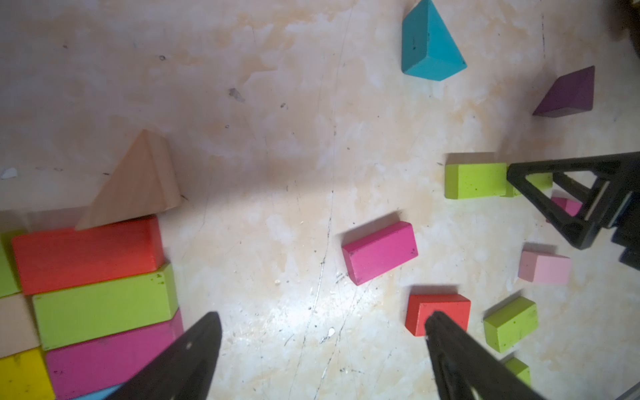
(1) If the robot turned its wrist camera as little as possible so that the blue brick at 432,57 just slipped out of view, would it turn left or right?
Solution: left
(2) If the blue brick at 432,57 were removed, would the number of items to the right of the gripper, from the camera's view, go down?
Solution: yes
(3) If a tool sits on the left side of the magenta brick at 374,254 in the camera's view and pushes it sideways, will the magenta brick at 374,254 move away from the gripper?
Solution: yes
